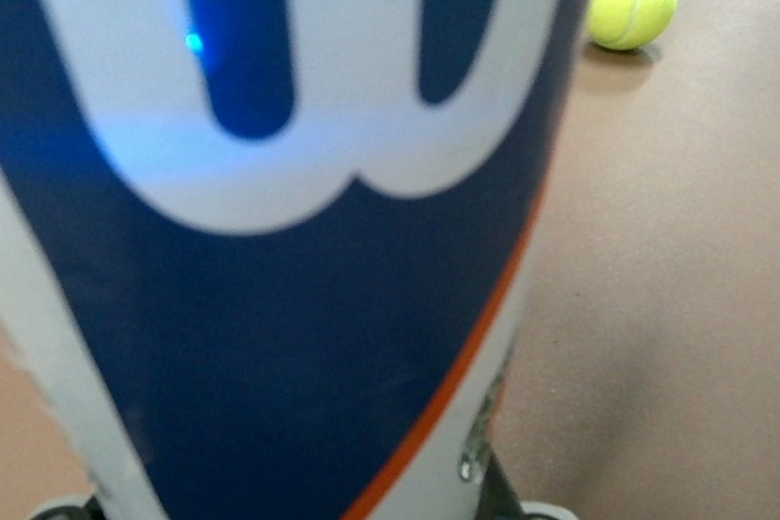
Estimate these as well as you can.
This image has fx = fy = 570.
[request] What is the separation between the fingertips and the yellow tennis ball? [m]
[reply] 0.423 m
